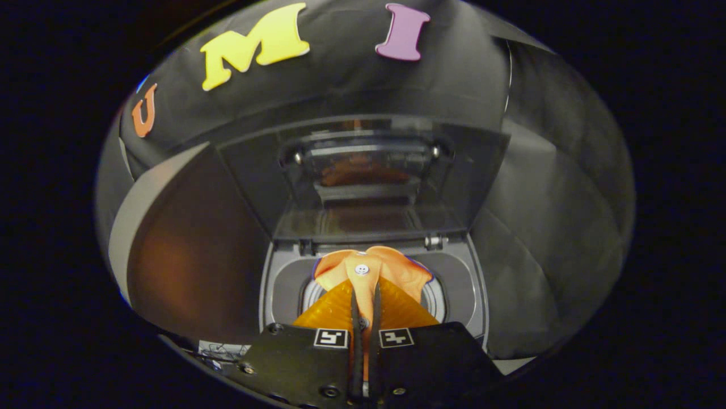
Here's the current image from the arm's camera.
**Question:** Tell me the depth offset from pixel 292,134 to the grey washing machine @ 465,284.
**Answer:** The grey washing machine @ 465,284 sits 63mm further back.

**Question:** Tell me which of pixel 262,189 and pixel 264,126 is more distant from the lens.
**Answer:** The more distant is pixel 264,126.

**Question:** Length of the straight line joining pixel 262,189 and the grey washing machine @ 465,284?
**Answer:** ~337mm

**Question:** For this image, determine the depth of pixel 472,119.
**Answer:** Somewhere near 460mm.

**Question:** Can you tell how far pixel 288,172 is from the camera?
**Answer:** Approximately 202mm.

**Question:** How far is pixel 308,241 from me, looking through this camera?
**Answer:** Looks like 278mm.

**Question:** At what distance from the camera does pixel 413,99 appear?
**Answer:** Roughly 474mm from the viewpoint.

**Question:** Estimate the real-world distance between pixel 288,172 and pixel 292,134.
**Answer:** 56mm

